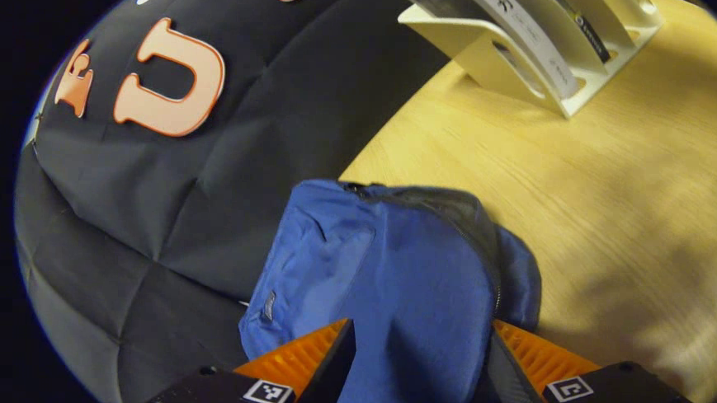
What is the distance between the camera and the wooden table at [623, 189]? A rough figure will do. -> 13 cm
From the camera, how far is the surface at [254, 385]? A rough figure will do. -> 6 cm
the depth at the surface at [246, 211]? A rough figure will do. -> 68 cm
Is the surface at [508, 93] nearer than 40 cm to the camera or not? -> Yes
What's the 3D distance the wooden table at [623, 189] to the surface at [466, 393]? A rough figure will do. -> 20 cm
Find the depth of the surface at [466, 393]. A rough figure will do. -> 9 cm
